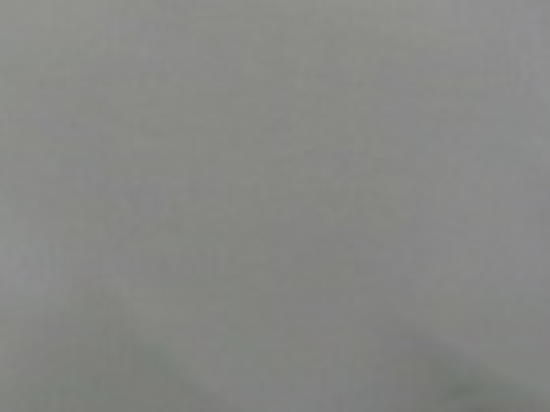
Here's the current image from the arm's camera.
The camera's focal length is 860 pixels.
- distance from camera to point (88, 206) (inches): 5.2
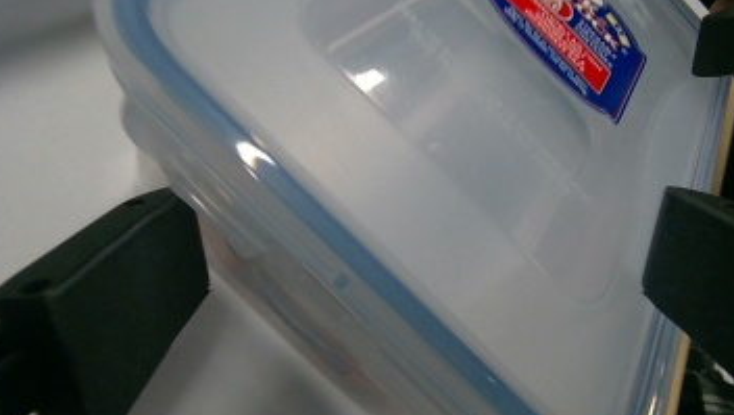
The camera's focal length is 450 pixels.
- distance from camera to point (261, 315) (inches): 4.9
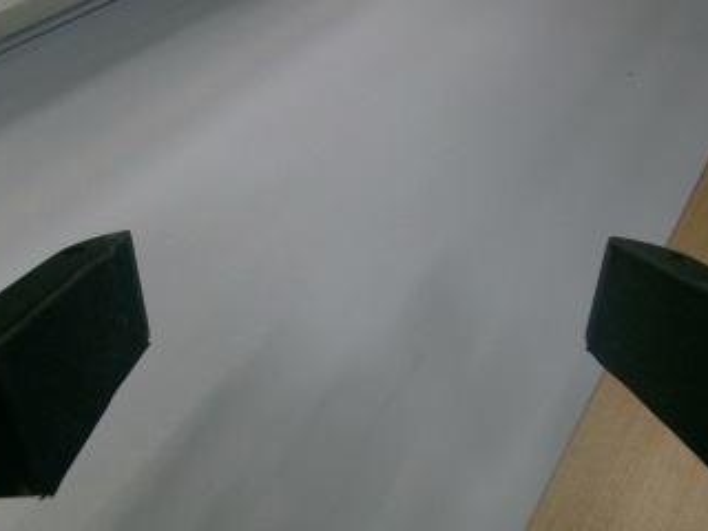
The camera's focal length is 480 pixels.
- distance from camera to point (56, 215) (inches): 6.0
